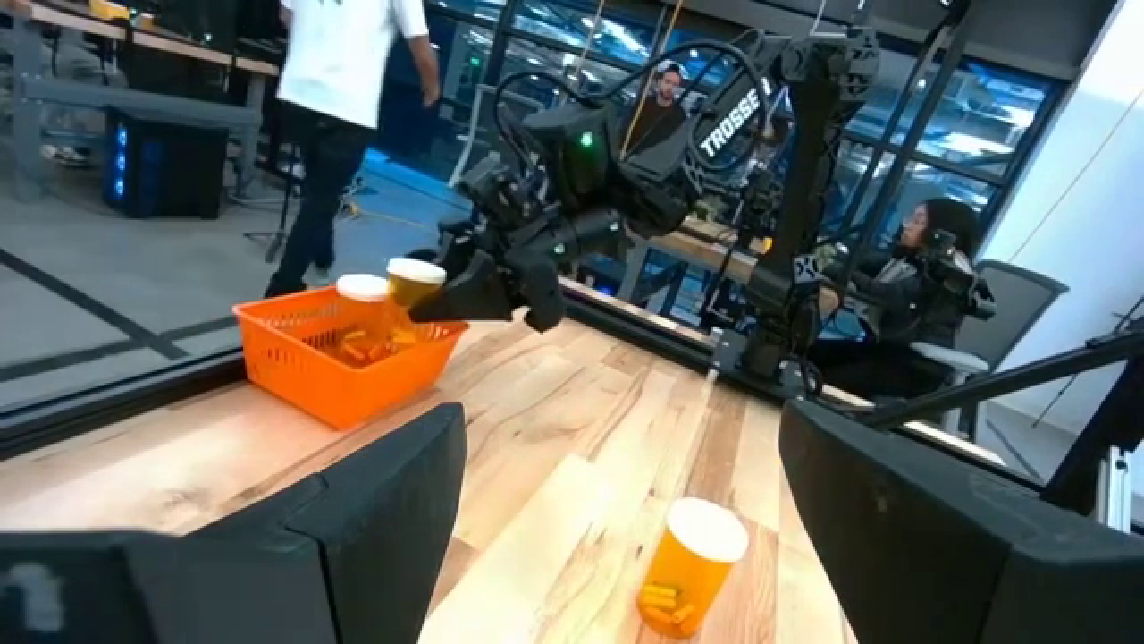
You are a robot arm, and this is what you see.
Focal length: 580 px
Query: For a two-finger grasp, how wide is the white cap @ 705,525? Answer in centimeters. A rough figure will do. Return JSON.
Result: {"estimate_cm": 4}
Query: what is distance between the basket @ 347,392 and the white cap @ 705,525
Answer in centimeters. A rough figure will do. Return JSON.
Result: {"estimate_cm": 24}
